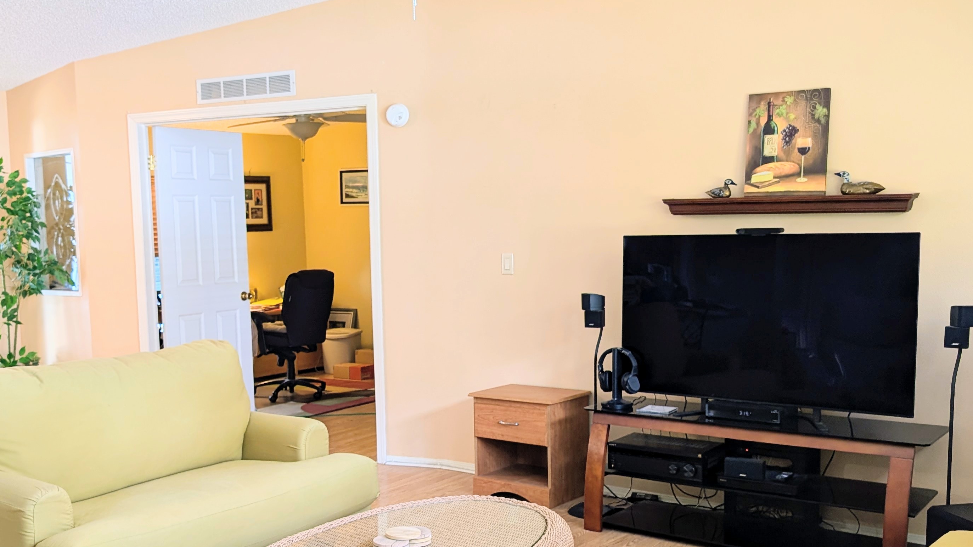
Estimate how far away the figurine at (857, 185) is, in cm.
432.0
